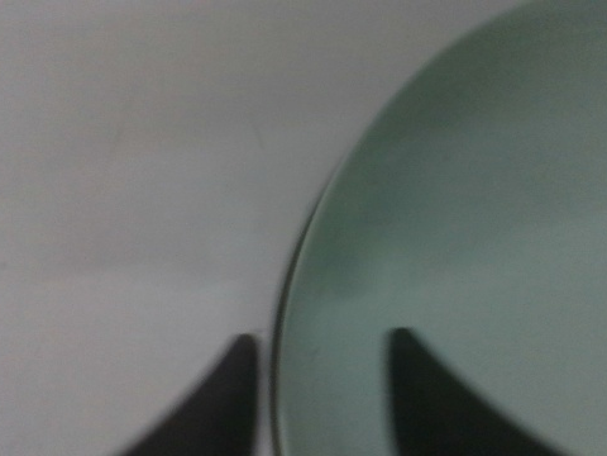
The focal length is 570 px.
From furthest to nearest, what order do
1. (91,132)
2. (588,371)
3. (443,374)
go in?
(588,371) → (91,132) → (443,374)

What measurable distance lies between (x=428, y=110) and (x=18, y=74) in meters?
0.103

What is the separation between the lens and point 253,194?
149mm

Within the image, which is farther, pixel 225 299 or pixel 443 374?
pixel 225 299

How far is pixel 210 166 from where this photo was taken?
0.147m

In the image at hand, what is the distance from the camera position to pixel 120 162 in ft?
0.468

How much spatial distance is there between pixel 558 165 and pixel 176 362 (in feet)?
0.391

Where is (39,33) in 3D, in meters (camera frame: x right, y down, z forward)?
(-0.063, -0.047, 0.140)

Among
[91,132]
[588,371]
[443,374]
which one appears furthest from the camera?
[588,371]

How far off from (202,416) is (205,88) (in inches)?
3.58

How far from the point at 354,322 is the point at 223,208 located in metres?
0.045

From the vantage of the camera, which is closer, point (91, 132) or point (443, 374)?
point (443, 374)

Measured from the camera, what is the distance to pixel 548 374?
0.165 meters

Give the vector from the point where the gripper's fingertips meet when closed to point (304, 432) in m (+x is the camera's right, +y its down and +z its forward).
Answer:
(-0.006, 0.021, 0.023)

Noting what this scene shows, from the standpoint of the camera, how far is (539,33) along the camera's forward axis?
162mm

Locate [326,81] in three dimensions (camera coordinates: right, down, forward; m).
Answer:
(0.006, -0.040, 0.155)

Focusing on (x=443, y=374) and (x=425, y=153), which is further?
(x=425, y=153)

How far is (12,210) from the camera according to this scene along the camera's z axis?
0.137m

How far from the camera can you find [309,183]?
0.153m

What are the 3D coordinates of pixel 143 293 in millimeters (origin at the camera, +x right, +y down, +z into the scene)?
(-40, 16, 142)

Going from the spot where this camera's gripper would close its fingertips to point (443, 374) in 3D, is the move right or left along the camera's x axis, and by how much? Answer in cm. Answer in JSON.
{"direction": "right", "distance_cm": 1.8}

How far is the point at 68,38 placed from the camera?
14.1 centimetres

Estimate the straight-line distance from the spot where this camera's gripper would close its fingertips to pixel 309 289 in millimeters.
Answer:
30

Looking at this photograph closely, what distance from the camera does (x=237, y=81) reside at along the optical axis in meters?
0.150

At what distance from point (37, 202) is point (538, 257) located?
0.135 meters

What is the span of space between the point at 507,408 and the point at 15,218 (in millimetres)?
138

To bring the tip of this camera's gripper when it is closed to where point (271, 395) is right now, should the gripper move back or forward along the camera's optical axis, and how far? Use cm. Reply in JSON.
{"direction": "forward", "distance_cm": 2.2}
